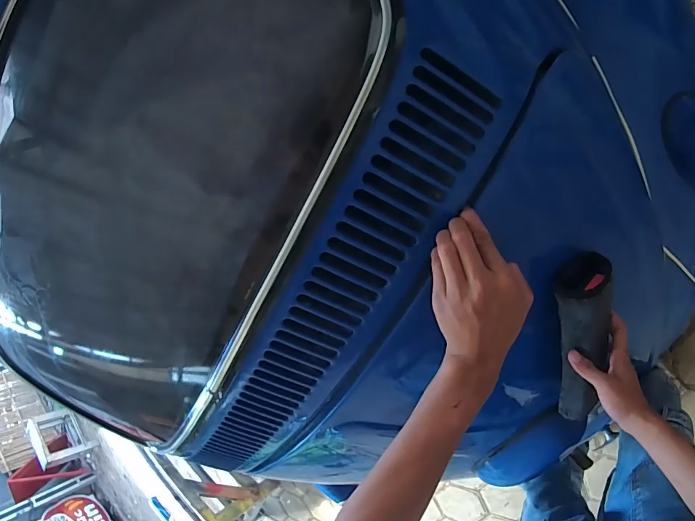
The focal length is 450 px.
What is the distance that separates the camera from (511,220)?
1.384 feet

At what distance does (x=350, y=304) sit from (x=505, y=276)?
0.474 ft

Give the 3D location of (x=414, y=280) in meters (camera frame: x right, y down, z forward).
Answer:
(0.063, 0.019, 0.418)

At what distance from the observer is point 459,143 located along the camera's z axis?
0.378 m

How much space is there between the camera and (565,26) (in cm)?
41.8

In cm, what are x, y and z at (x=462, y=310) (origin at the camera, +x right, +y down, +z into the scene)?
(9.7, 4.3, 36.9)

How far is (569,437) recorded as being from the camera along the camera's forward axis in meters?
0.607

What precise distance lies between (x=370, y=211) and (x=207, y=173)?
172 millimetres

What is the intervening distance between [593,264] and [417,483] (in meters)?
0.318

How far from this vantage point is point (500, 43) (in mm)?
372

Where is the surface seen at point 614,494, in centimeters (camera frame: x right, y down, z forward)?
(40.8, 39.4, 55.6)

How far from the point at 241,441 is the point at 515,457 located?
1.423 feet

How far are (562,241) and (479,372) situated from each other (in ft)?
0.632

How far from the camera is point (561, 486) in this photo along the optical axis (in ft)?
2.525

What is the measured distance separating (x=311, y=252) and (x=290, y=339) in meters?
0.099

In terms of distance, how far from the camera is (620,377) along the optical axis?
434 mm

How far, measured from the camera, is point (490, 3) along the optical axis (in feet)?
1.195

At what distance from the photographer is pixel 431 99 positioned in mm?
357
